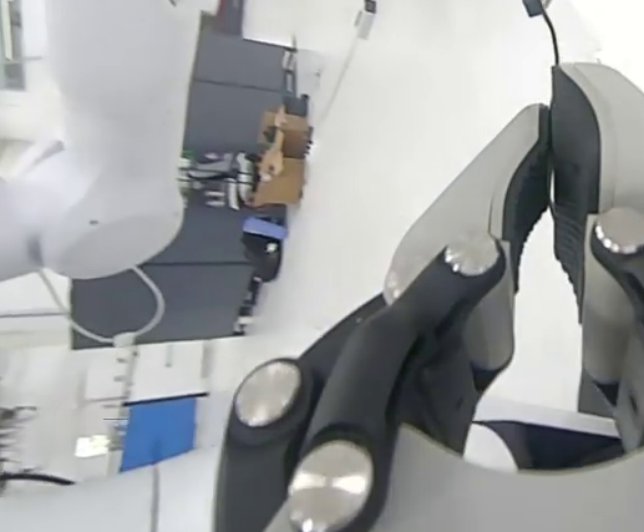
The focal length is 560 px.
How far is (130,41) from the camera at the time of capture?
0.392 meters

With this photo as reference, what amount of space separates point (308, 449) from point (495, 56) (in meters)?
2.087

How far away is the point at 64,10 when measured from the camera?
378mm

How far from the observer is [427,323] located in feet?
0.264

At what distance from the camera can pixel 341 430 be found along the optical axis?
0.238ft

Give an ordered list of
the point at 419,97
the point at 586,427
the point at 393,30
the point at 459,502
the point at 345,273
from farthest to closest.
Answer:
the point at 345,273
the point at 393,30
the point at 419,97
the point at 586,427
the point at 459,502

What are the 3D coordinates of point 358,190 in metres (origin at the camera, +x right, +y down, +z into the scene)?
(0.204, -0.454, 3.616)

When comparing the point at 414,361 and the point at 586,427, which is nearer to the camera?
the point at 414,361

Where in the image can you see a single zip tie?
[557,39]

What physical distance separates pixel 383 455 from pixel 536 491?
0.017 metres

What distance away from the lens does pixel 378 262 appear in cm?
316.9

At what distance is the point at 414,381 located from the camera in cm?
7.9

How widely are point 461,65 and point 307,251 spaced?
274.5 centimetres

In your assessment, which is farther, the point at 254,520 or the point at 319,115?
the point at 319,115

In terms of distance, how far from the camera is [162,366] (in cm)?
599.7

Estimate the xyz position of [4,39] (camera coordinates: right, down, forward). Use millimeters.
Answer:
(-2541, -2000, 5706)

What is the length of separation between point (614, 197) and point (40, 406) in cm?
623.4

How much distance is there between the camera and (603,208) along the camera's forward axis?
0.297ft
